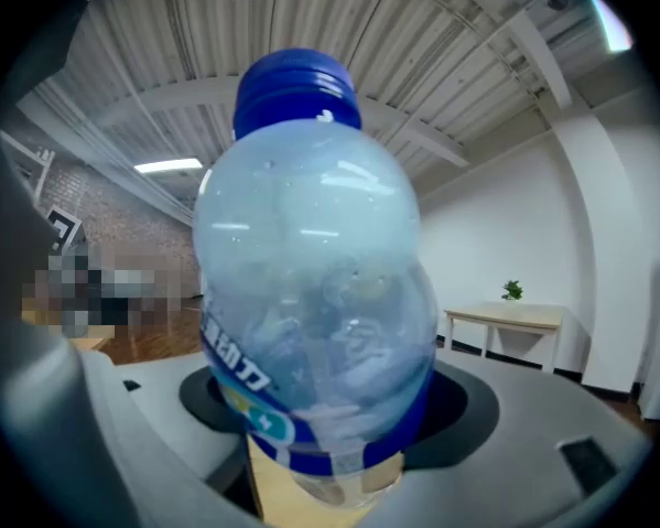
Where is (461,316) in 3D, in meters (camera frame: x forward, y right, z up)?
(1.123, 1.072, -0.433)

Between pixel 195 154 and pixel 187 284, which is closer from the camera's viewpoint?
pixel 195 154

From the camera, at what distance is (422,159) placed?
2.155 meters

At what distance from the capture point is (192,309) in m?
3.443

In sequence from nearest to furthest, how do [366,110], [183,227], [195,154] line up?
1. [366,110]
2. [195,154]
3. [183,227]

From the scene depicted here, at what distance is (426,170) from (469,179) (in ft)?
2.690

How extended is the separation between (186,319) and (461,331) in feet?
15.692

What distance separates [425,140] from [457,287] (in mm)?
1977

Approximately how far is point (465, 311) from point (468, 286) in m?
1.052

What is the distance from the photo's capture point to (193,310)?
3.360m

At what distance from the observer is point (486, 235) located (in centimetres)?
160.9

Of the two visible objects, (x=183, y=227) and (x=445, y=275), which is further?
(x=183, y=227)

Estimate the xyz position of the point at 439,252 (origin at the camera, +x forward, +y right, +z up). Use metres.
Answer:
(2.389, 1.744, 0.180)

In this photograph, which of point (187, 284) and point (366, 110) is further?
point (187, 284)

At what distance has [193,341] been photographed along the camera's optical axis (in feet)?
6.044

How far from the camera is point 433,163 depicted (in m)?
2.204

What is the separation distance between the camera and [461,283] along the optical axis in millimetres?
1987

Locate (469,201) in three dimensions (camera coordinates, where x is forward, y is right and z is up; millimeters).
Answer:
(1797, 1901, 864)

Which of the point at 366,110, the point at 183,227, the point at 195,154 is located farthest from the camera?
the point at 183,227

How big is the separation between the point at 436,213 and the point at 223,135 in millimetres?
3444

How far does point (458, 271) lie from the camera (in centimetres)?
203.4

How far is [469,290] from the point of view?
1.842 meters

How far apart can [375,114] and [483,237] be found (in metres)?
1.923
